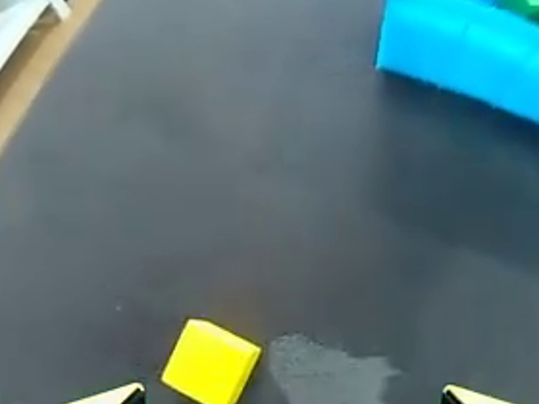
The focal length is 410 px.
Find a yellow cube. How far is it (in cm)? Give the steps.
Pixel: (210, 362)
Edge pixels: (176, 348), (245, 382)
Size in pixels = √((245 - 176)² + (382 - 348)²) = 77 px
Actual size ≈ 3.2 cm
Depth = focal length · actual size / size in pixels = 410 · 3.2 / 77 = 17.0 cm
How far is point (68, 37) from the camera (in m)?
1.161
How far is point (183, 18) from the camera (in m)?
0.239
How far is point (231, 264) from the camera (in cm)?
19.7
